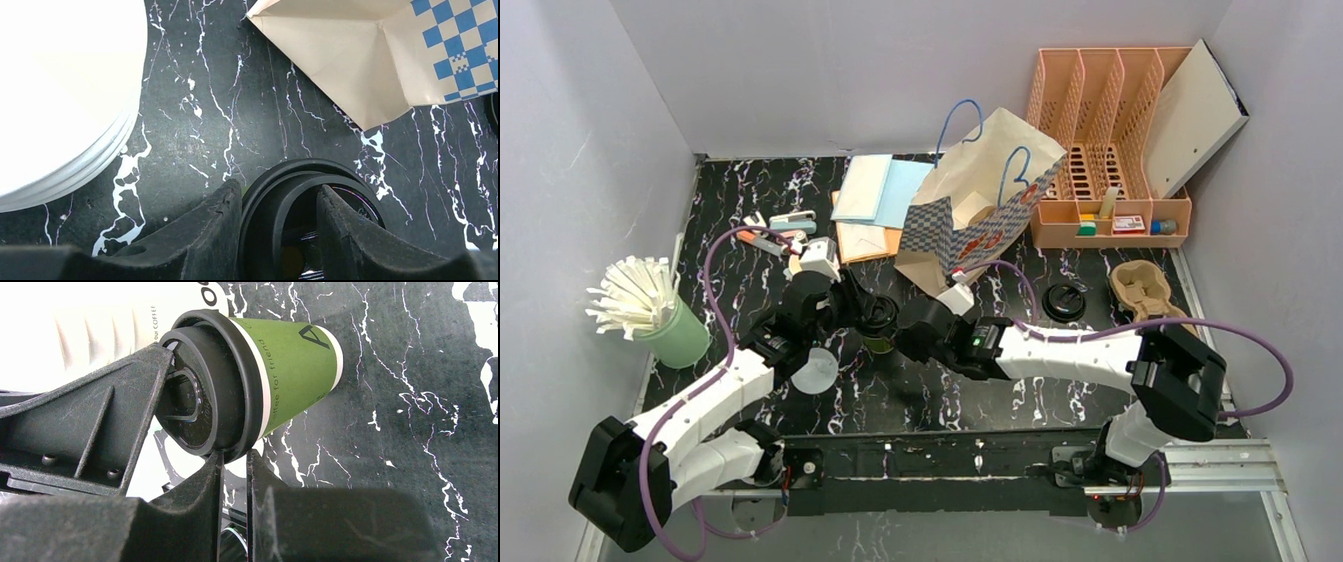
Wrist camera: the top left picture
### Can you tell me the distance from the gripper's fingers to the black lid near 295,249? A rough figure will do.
Around 0.03 m.

